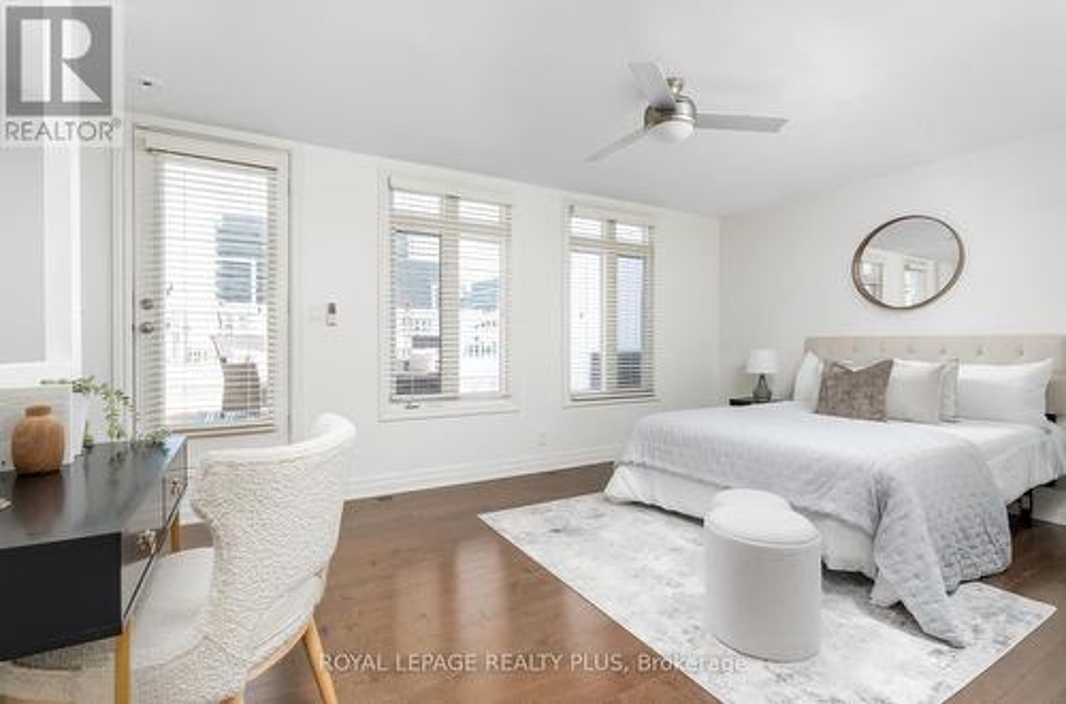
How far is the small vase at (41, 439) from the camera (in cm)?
134.4
